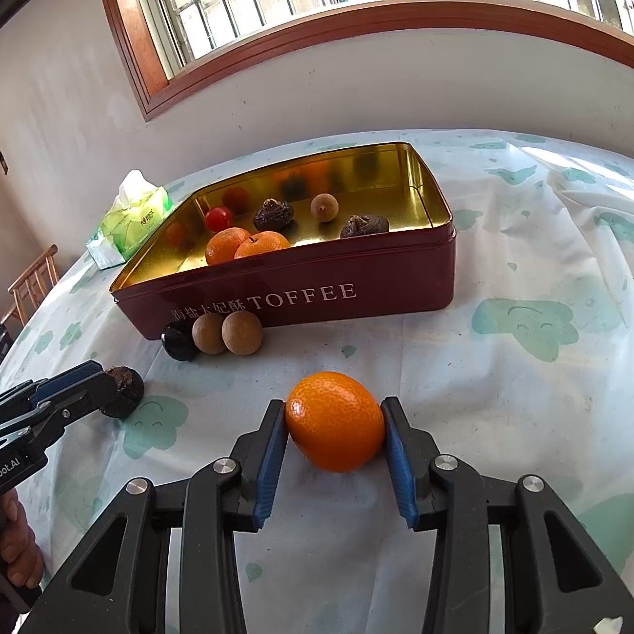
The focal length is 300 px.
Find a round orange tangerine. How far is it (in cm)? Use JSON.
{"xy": [335, 422], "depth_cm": 10.0}
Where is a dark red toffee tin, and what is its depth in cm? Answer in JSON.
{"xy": [286, 298], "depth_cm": 16.2}
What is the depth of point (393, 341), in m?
0.152
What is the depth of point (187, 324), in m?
0.181
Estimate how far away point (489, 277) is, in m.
0.166
